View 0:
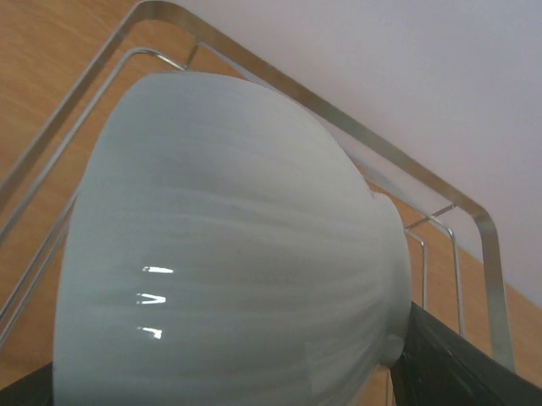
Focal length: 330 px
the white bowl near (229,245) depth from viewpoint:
6.9cm
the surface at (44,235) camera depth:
21.0cm
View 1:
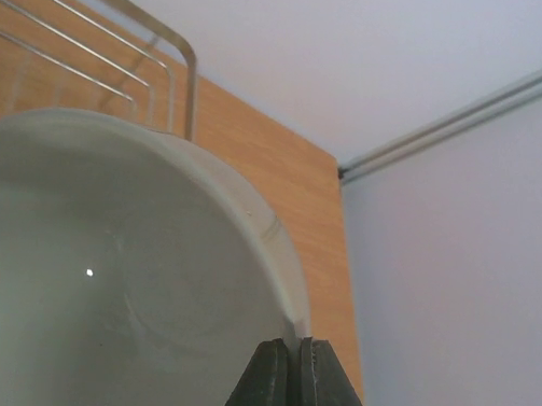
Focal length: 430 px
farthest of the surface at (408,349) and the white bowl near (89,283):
the surface at (408,349)
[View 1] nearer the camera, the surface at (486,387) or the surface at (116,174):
the surface at (116,174)
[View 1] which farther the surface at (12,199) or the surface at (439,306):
the surface at (439,306)
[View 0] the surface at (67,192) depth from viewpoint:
22.5cm
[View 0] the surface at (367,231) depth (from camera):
8.6cm
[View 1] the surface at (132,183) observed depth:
15.1cm
